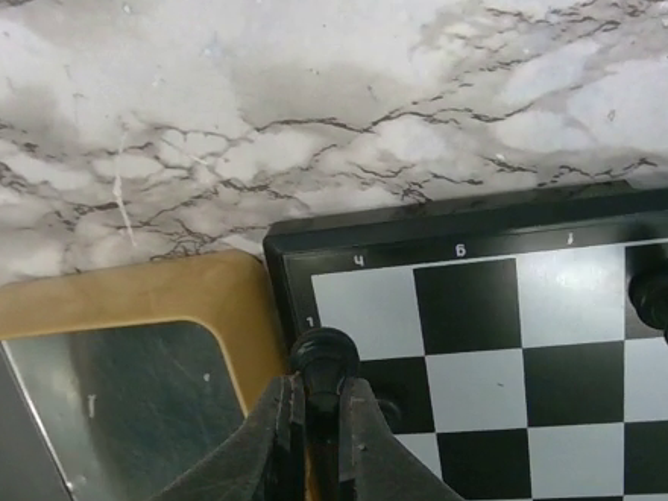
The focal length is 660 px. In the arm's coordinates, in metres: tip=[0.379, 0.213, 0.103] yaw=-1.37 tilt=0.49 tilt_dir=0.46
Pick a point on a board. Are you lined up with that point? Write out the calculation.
Board: at (557, 418)
Where the gripper would land: (338, 355)
Offset right in the picture: about 0.066 m
Offset up in the picture: about -0.048 m
Picture right, in the arm's axes = (cos(yaw), sin(yaw)) = (cos(-1.37), sin(-1.37)) = (0.199, -0.980)
Picture up, in the arm's axes = (-sin(yaw), cos(yaw)) = (0.980, 0.199)
Move = offset right * picture right + offset up * picture up = 0.066 * (0.199, -0.980) + (-0.048) * (0.980, 0.199) = (-0.034, -0.074) m
Goal = tip + move = (0.379, 0.213) + (-0.034, -0.074) = (0.345, 0.139) m
Length of the move = sqrt((-0.034)^2 + (-0.074)^2) = 0.081 m
Lined up (within 0.02 m)? 0.081 >= 0.02, so no
